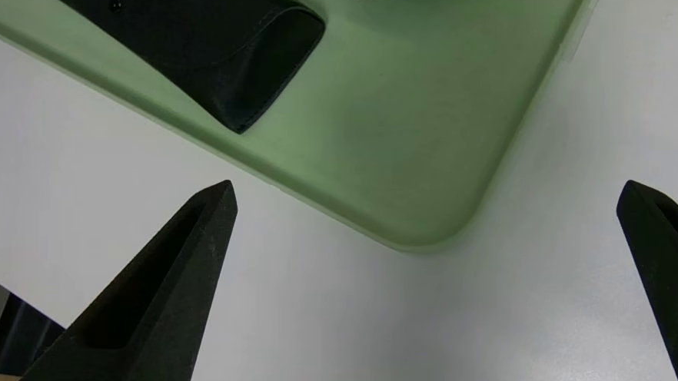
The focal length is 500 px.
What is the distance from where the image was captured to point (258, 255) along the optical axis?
26.9 centimetres

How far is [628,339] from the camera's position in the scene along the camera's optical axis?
209 mm

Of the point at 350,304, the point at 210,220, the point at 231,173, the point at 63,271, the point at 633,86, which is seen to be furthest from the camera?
the point at 63,271

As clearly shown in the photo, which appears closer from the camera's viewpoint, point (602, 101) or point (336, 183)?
point (602, 101)

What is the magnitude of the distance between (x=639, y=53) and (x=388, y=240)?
141 millimetres

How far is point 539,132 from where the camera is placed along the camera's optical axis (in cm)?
22.4

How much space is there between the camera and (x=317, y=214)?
10.17 inches

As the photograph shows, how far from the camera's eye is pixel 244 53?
0.238 metres

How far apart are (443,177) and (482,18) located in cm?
7.6

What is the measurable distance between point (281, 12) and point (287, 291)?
136 mm

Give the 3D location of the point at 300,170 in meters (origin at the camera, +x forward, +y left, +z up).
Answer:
(0.260, 0.019, 0.010)

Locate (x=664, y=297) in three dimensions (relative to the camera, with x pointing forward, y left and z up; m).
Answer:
(0.087, -0.061, -0.020)

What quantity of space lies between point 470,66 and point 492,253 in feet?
0.292

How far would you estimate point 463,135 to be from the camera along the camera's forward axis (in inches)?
9.22

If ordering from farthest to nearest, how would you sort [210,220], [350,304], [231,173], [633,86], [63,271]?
[63,271] > [231,173] > [350,304] > [633,86] > [210,220]

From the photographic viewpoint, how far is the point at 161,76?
0.288 meters

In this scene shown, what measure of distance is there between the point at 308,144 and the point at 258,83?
38 mm

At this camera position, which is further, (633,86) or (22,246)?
(22,246)

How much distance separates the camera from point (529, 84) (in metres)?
0.225

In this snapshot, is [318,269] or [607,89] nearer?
[607,89]

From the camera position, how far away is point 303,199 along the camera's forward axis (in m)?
0.257

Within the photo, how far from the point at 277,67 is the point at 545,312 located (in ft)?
0.569

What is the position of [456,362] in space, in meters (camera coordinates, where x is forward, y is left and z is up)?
(0.233, -0.057, -0.083)
